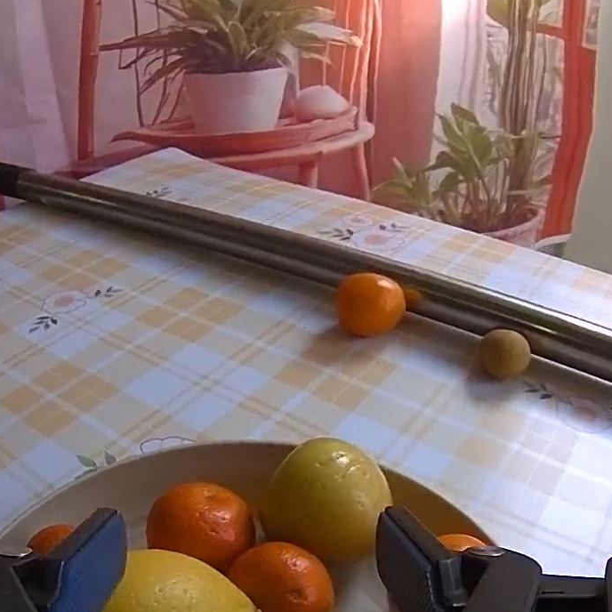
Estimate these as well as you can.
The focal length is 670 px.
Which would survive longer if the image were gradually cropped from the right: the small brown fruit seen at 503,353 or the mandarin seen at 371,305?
The mandarin.
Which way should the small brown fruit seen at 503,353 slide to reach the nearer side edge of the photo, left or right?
Right.
